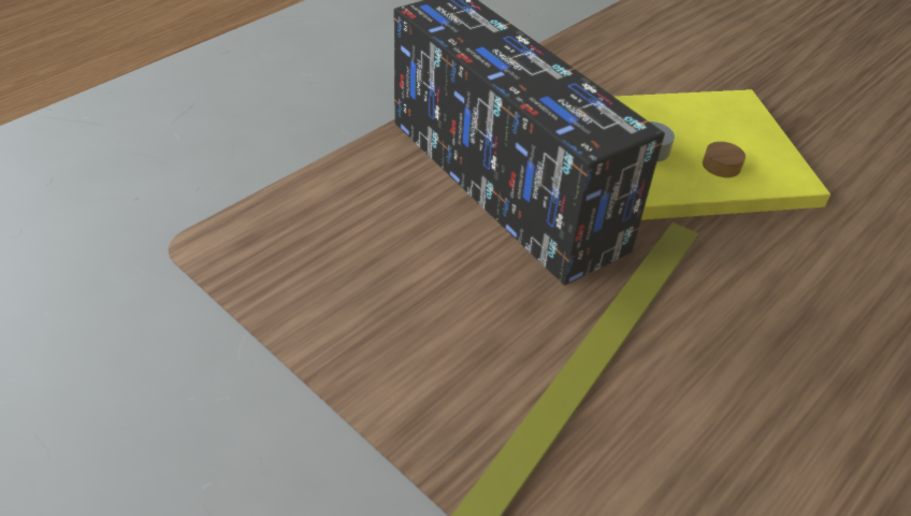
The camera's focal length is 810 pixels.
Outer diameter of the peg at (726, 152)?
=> 2.2 cm
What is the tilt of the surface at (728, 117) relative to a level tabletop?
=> 0 deg
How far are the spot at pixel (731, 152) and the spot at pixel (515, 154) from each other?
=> 14.3 cm
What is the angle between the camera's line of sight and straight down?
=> 46 deg
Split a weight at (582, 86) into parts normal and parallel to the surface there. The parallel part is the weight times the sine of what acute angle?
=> 0 deg
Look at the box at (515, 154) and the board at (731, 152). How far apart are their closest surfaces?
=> 1.5 cm
